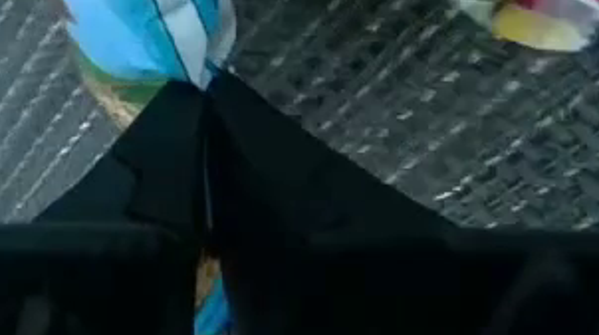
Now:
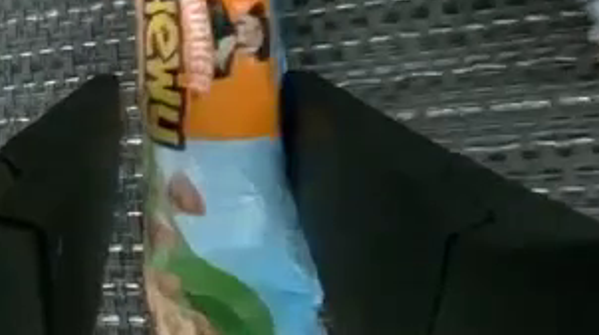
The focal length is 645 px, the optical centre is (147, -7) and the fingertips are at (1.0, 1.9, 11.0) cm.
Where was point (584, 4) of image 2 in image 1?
[448, 0]
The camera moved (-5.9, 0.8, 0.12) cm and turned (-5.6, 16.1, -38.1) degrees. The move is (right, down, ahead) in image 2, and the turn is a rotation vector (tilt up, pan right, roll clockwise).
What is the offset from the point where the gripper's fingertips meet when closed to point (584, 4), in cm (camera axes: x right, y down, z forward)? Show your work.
Same point in image 1: (448, 0)
Lens distortion: small
Without the rotation = (448, 0) rotated by (5.6, -16.1, 38.1) degrees = (217, 56)
Parallax in x = 217 − 584 = -367 px
Pixels from centre = 217 − 147 = 70 px
Depth = (focal length × move right − pixels from centre × move ahead) / parallax = (645 × (-5.9) − 70 × 0.12) / (-367) = (-3805.5 − 8.4) / (-367) = -3813.9 / (-367) = 10.4 cm
Right of the camera = (x − centre x) × depth / focal length = (584 − 147) × 10.4 / 645 = 7.0 cm
Down from the camera = (y − centre y) × depth / focal length = (4 − (-7)) × 10.4 / 645 = 0.2 cm
From the fingertips = (right, down, depth) − fingertips = (7.0, 0.2, 10.4) − (1.0, 1.9, 11.0) = (6.0, -1.7, -0.6) cm
Between the fingers? no
